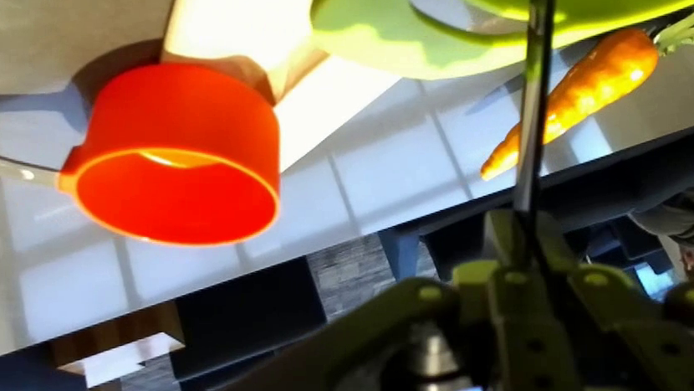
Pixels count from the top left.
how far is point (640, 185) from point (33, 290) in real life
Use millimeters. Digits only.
1952
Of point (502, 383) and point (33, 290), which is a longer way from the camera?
point (33, 290)
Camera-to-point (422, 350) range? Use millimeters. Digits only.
114
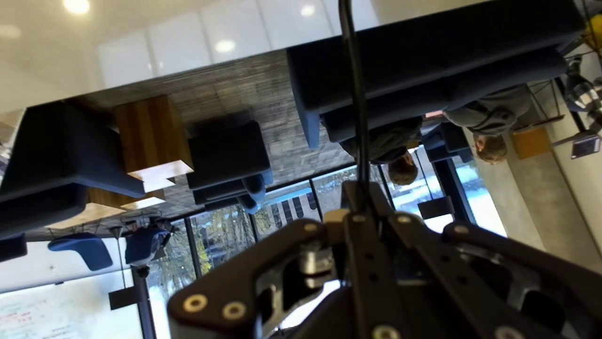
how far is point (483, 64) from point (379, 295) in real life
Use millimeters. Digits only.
2200
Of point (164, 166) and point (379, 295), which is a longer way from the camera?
point (164, 166)
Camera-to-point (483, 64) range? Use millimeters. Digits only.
1937
